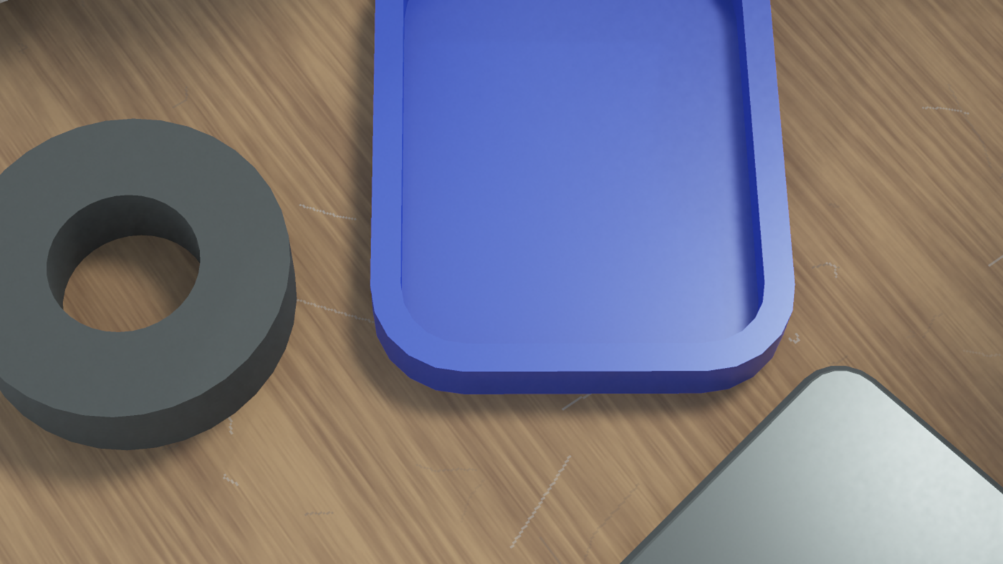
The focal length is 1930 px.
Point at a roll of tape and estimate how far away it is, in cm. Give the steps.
Pixel: (173, 354)
Edge pixels: (148, 119), (148, 448)
Size in pixels = 448 - 119 = 329 px
Real size ≈ 7.2 cm
Distance from the camera = focal length · real size / size in pixels = 1930 · 7.2 / 329 = 42.2 cm
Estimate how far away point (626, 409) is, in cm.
41.3
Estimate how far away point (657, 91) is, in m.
0.443
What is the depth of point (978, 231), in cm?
43.3
